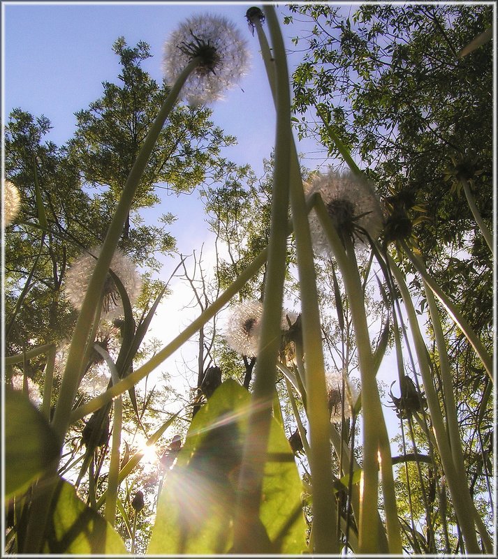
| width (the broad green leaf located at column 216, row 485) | 2.3 inches. |
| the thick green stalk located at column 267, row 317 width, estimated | 0.2 inches. |
